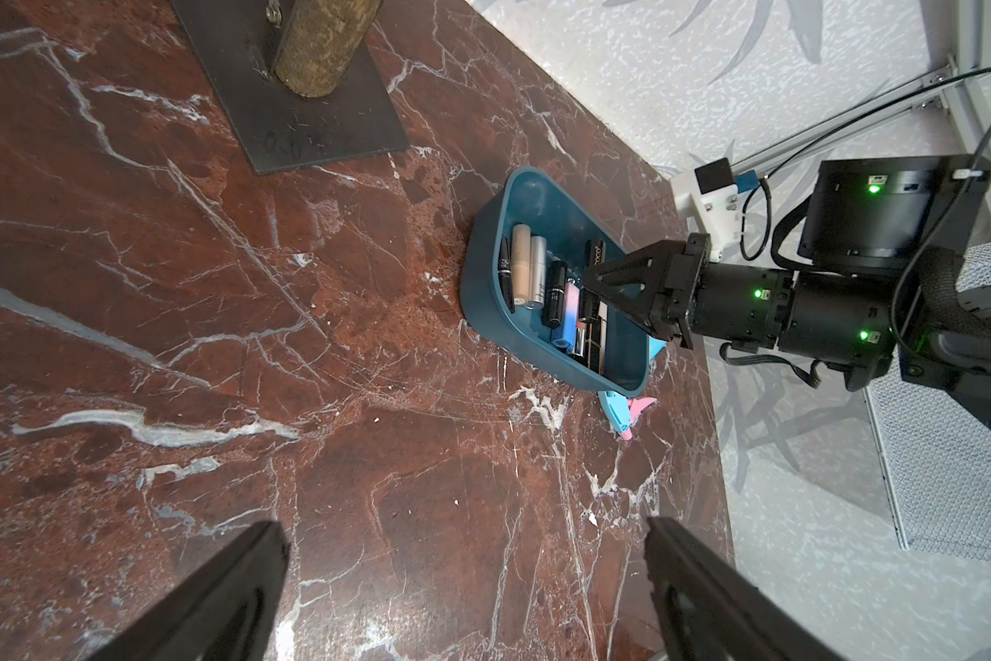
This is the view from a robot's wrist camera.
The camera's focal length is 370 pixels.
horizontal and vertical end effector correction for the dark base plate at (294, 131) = left 13 centimetres; up 9 centimetres
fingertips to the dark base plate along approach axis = 25 centimetres
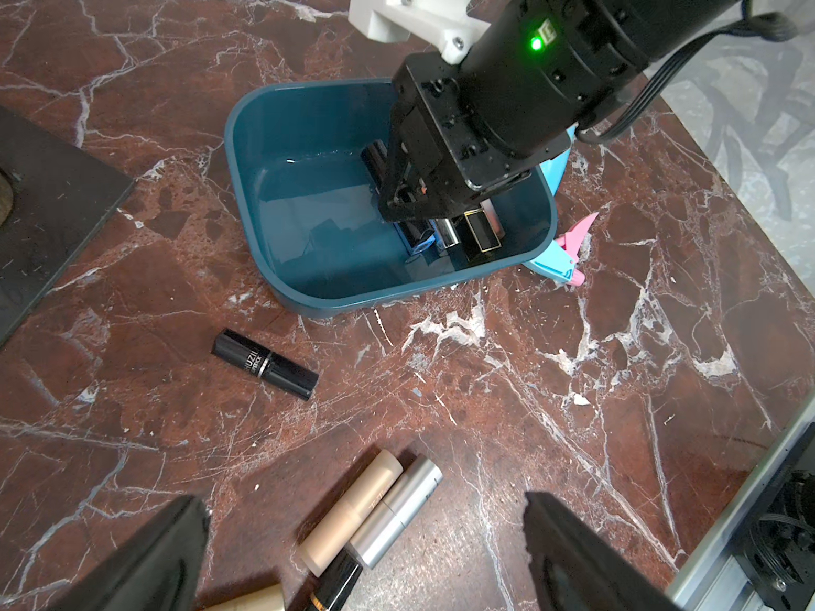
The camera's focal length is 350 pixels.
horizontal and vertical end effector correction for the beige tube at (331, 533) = left 2 centimetres; down 13 centimetres
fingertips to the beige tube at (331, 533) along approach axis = 8 centimetres
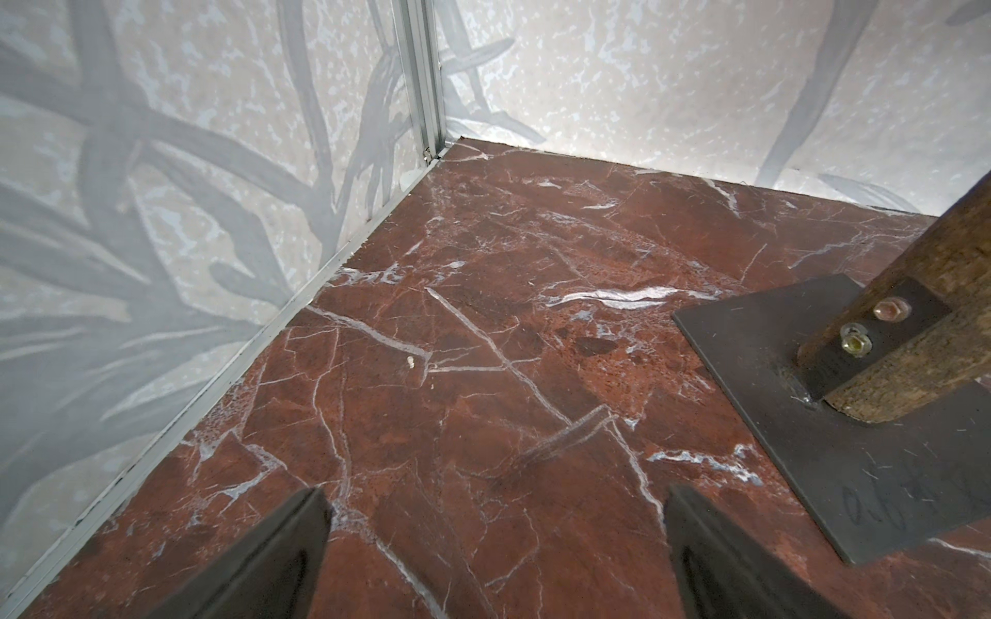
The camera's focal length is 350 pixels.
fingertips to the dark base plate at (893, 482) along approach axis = 5 centimetres
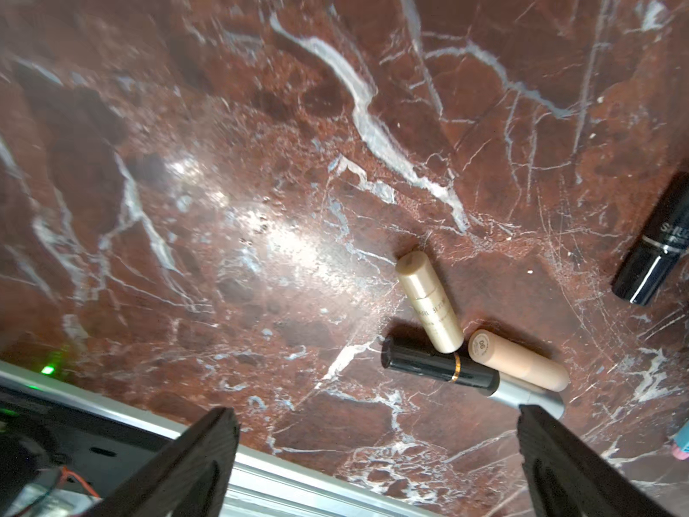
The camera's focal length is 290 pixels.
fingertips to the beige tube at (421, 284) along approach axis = 7 centimetres
